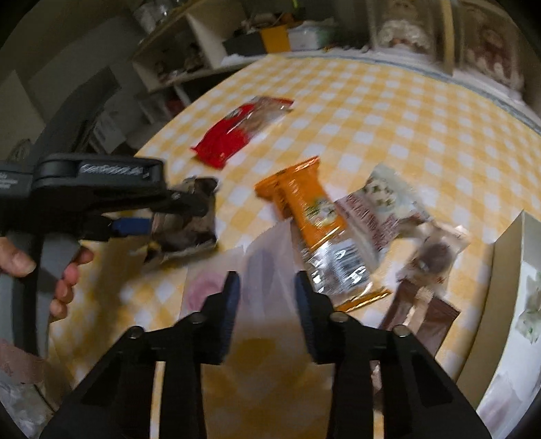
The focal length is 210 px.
estimated depth of the orange packet near x=305, y=203: 14.2 cm
estimated depth of the point at x=218, y=73: 56.5 cm
estimated depth of the brown packet near x=428, y=317: 9.5 cm
estimated depth of the white-and-brown packet near x=377, y=206: 12.6 cm
estimated depth of the point at x=326, y=212: 13.5 cm
estimated depth of the point at x=380, y=64: 25.7 cm
the point at x=239, y=166 rearward offset from the point at x=345, y=228: 8.8 cm
